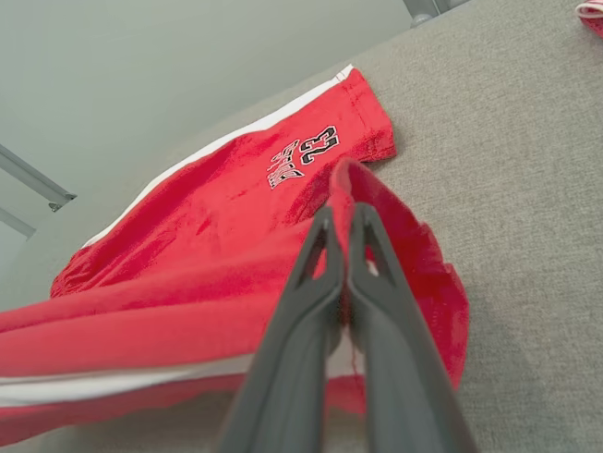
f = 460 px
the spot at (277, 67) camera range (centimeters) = 78.5
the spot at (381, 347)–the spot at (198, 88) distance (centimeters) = 85.8
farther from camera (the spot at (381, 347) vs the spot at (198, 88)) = spot at (198, 88)
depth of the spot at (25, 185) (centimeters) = 118.5
